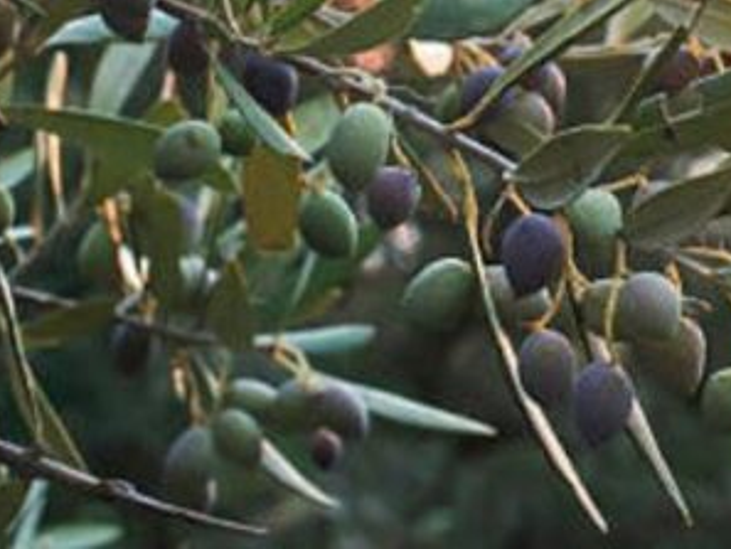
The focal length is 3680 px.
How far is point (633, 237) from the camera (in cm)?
79.1
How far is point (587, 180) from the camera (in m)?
0.78
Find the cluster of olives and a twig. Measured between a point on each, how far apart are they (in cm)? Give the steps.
Cluster of olives: at (252, 429), depth ≈ 99.9 cm
Twig: at (296, 60), depth ≈ 80.9 cm
Gap in the image plane ≈ 10.9 cm
Depth gap = 99.9 − 80.9 = 19.0 cm
Total distance = √(gap in the image plane² + depth gap²) = √(10.9² + 19.0²) = 21.9 cm
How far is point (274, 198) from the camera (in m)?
0.84
